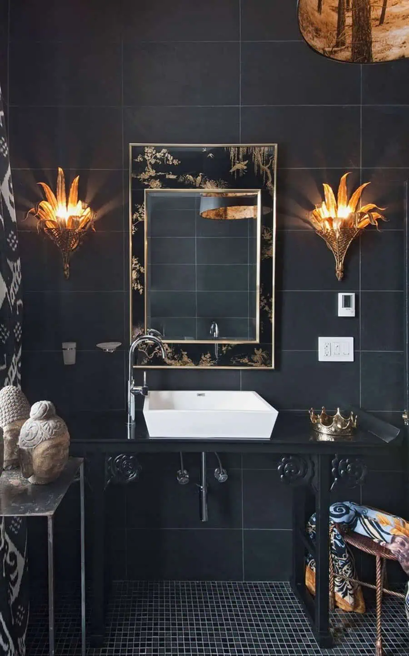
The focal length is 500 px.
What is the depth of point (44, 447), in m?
1.528
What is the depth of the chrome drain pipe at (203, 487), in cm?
230.7
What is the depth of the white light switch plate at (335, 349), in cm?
248.2
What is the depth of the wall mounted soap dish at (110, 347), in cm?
237.9
